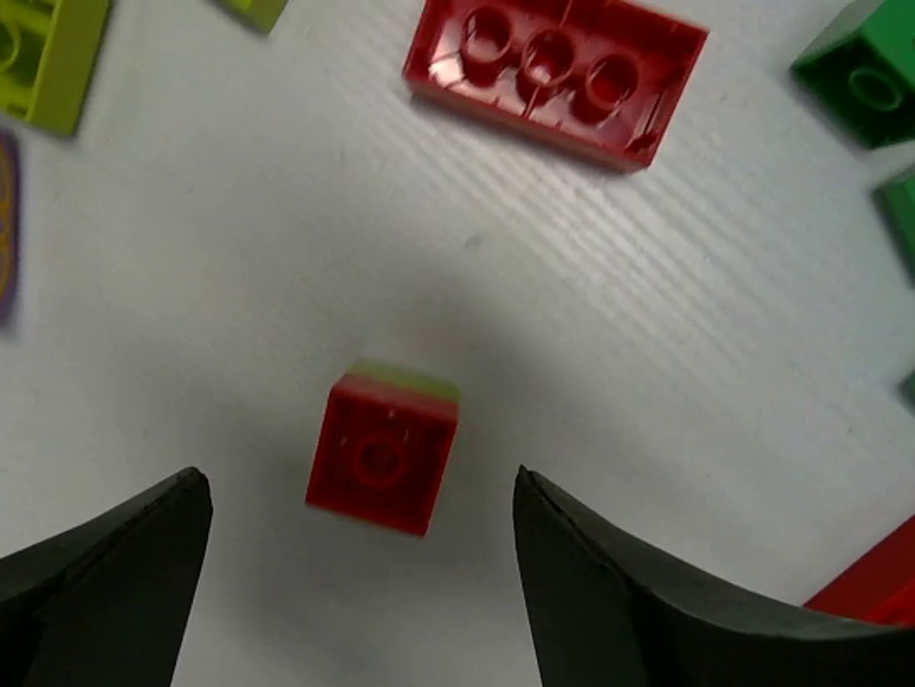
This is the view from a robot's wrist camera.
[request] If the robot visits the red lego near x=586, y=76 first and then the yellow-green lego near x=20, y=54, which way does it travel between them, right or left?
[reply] left
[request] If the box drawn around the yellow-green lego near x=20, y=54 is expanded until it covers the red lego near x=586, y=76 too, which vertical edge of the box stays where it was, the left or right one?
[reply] left
